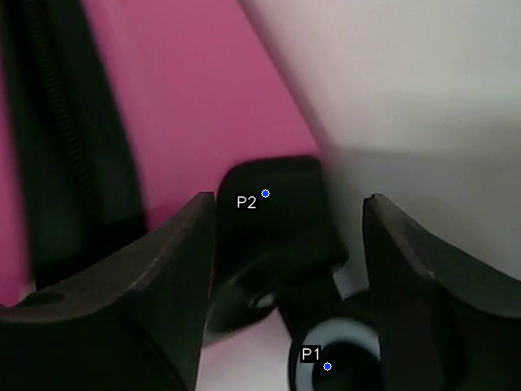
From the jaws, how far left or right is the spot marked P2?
0.9 centimeters to the left.
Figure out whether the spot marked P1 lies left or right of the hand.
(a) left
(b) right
b
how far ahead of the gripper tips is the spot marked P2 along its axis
1.9 centimeters.
